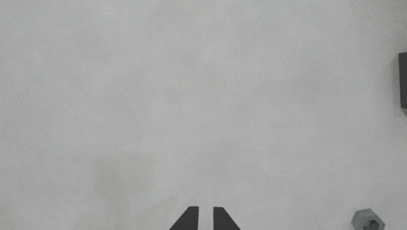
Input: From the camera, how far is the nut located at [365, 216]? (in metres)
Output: 0.214 m
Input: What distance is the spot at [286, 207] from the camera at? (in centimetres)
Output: 22.7 cm
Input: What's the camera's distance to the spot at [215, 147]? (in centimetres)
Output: 22.1 cm
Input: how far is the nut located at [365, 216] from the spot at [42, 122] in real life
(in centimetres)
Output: 26.9 cm
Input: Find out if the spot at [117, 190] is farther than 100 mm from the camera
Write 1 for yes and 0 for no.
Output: 1
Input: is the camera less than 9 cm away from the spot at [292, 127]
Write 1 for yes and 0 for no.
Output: 0
